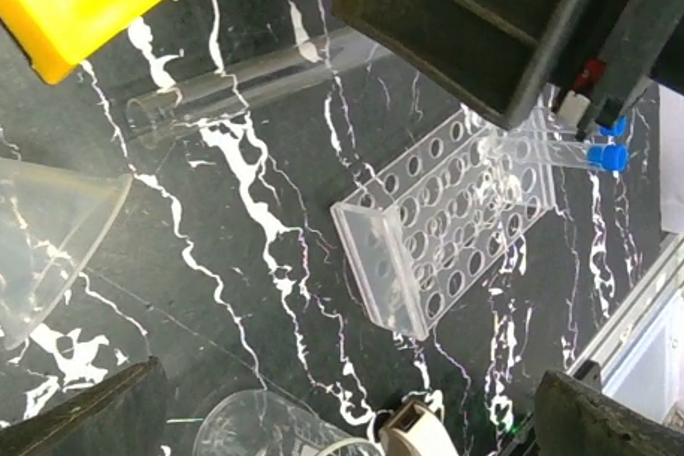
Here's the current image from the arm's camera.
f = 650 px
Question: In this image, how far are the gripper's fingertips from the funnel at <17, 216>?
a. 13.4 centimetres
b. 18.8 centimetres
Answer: a.

